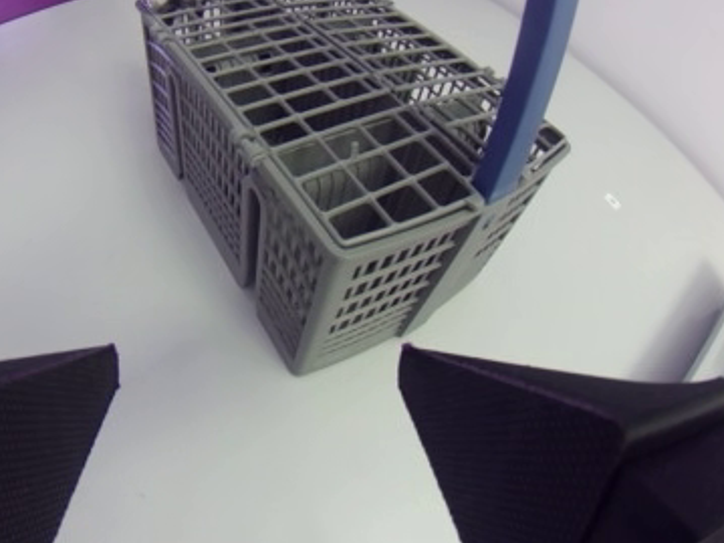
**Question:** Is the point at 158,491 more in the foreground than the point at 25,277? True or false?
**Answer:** True

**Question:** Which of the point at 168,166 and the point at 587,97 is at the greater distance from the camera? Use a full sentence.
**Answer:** Of the point at 168,166 and the point at 587,97, the one sitting further away is the point at 587,97.

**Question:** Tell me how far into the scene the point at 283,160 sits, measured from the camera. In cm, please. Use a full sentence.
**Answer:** The picture puts the point at 283,160 at a depth of 16.3 centimetres.

